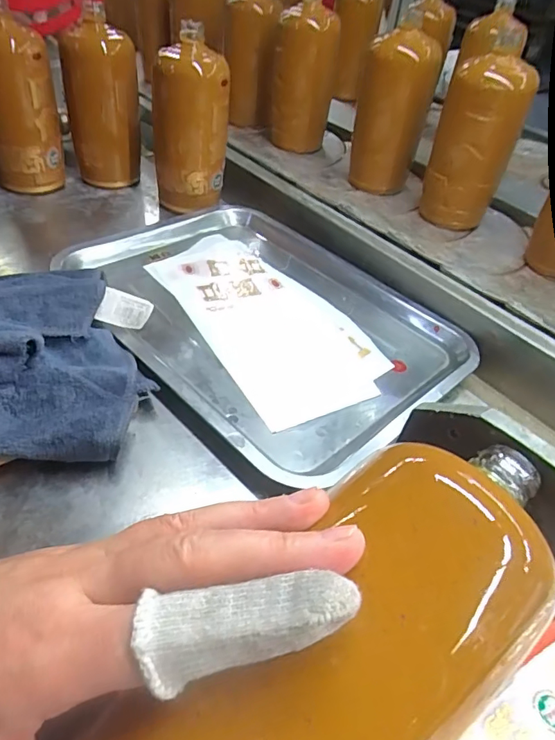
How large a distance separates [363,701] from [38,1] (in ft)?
2.629

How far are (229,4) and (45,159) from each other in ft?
1.269

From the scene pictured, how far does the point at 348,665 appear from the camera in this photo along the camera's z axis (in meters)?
0.136

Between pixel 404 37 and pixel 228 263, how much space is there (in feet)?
1.081

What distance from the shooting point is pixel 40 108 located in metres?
0.560

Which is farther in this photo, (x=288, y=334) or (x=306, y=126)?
(x=306, y=126)

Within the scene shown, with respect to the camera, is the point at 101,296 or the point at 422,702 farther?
the point at 101,296

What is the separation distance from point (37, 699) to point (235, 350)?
338mm

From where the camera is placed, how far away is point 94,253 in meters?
0.496

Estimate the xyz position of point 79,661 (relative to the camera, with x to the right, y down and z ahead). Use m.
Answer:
(-0.053, 0.079, 0.130)

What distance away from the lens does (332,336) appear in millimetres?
469

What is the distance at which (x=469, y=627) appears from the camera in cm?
14.6

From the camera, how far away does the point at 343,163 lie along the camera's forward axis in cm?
73.8

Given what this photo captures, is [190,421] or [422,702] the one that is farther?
[190,421]

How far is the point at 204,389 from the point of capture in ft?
1.274

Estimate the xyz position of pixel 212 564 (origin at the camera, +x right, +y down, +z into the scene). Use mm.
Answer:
(-19, 58, 145)

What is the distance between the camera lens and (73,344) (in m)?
0.358

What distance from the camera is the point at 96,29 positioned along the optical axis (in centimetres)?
56.9

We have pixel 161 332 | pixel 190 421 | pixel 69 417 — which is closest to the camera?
pixel 69 417

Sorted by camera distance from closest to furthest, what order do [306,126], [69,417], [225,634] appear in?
[225,634], [69,417], [306,126]

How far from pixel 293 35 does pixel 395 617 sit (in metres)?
0.738

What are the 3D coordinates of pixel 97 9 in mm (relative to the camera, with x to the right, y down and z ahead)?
(-205, -411, 561)

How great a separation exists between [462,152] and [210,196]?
11.71 inches
